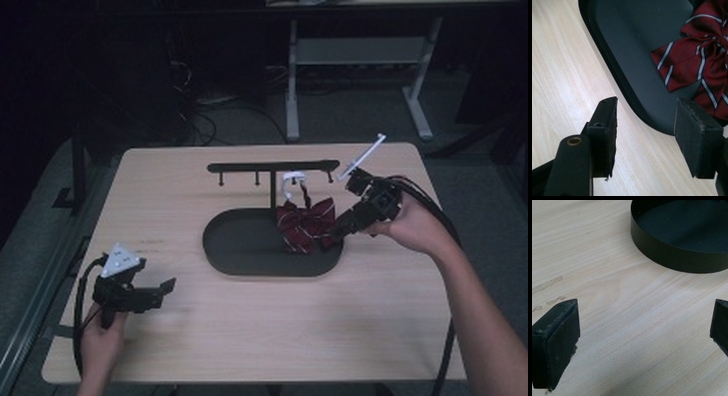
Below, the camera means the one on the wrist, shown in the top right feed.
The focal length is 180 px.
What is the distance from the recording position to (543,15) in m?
0.316

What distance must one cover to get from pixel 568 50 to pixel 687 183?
257 millimetres

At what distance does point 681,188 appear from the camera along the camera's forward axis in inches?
8.62

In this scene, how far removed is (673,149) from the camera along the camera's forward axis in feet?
0.753

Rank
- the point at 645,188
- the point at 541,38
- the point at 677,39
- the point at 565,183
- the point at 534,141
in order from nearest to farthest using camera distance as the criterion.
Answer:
the point at 565,183 < the point at 645,188 < the point at 677,39 < the point at 534,141 < the point at 541,38

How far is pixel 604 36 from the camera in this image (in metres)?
0.278

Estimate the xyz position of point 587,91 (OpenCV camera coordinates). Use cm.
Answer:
(-6.4, -0.9, 27.0)

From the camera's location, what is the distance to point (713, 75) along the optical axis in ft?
0.716

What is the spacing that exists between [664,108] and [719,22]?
0.395 feet

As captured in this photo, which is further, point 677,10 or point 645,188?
point 677,10

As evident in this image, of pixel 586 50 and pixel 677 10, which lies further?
pixel 586 50

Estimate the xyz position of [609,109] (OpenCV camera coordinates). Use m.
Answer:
(-0.010, 0.005, 0.088)

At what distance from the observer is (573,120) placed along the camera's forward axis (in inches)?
10.47

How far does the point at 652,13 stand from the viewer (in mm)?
267

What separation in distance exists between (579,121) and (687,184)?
166mm

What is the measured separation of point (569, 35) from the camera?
296mm

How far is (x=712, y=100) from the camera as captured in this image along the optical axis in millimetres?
209

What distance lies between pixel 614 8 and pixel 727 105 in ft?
0.711

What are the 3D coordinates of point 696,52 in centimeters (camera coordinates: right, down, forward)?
(8.8, -6.0, 23.8)

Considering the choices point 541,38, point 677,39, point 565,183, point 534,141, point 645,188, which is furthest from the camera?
point 541,38

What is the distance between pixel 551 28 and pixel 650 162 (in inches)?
10.57

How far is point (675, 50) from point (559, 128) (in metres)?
0.201

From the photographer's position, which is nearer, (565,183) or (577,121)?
(565,183)
